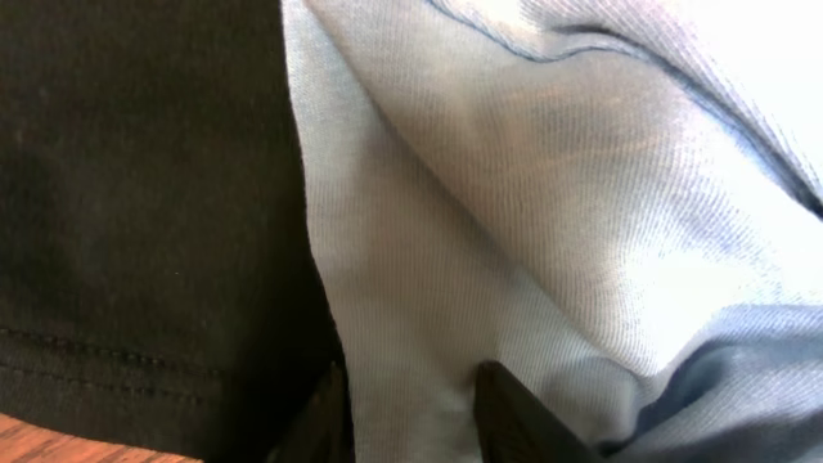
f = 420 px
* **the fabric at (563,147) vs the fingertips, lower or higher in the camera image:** higher
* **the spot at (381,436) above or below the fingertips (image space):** below
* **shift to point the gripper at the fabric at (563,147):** right: 25 mm and up: 55 mm
